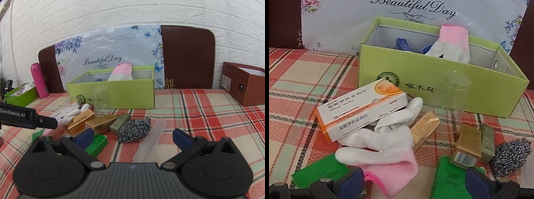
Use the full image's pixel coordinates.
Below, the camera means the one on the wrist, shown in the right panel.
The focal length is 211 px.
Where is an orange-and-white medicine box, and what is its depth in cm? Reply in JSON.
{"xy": [360, 108], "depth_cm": 25.5}
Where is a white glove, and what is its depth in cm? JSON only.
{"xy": [382, 151], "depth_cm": 22.1}
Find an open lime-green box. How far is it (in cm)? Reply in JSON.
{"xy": [440, 88], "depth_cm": 30.9}
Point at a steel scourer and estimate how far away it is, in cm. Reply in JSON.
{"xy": [511, 156], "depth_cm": 26.7}
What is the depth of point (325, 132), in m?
0.23
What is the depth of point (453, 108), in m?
0.32
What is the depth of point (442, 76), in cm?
28.6
